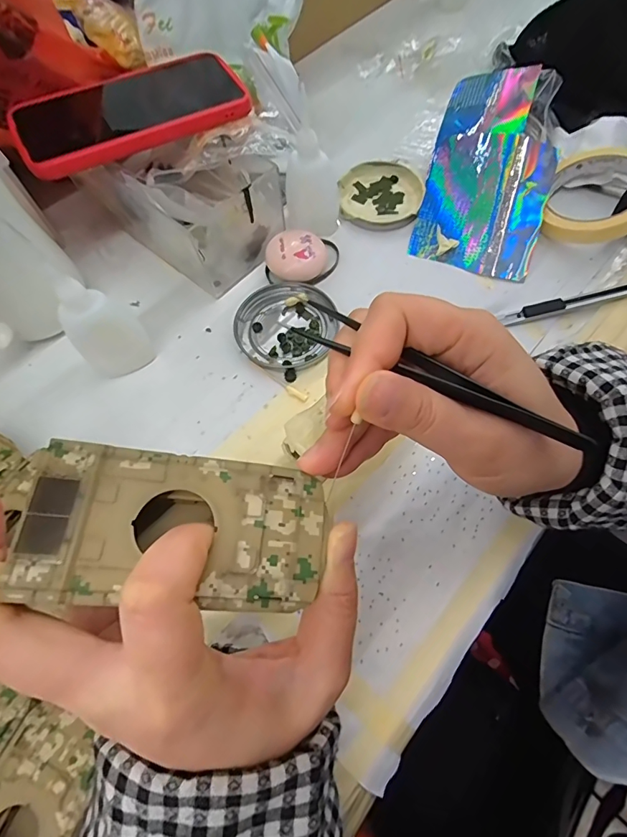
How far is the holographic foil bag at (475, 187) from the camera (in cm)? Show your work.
Opposite edges: (537, 65), (479, 275)
True size ≈ 19.0 cm
Apparent size = √((537 - 479)² + (275 - 65)²) = 218 px
Focal length ≈ 440 px
Depth = focal length × true size / apparent size = 440 × 19.0 / 218 = 38.3 cm
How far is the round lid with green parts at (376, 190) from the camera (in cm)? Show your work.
Opposite edges: (338, 191), (424, 191)
True size ≈ 7.9 cm
Apparent size = 424 - 338 = 86 px
Depth = focal length × true size / apparent size = 440 × 7.9 / 86 = 40.4 cm
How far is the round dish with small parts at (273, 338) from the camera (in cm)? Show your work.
Opposite edges: (233, 327), (338, 327)
True size ≈ 8.3 cm
Apparent size = 338 - 233 = 105 px
Depth = focal length × true size / apparent size = 440 × 8.3 / 105 = 34.8 cm
